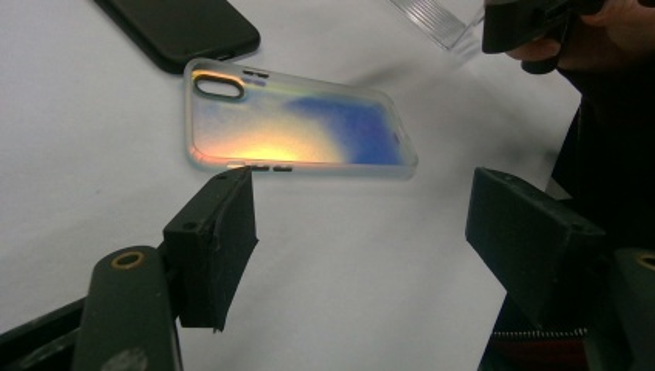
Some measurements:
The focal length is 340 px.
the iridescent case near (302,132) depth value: 215 millimeters
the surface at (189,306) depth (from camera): 71 millimeters
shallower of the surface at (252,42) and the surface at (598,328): The surface at (598,328)
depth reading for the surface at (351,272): 177 millimeters
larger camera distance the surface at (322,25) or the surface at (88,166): The surface at (322,25)
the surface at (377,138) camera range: 241 millimeters
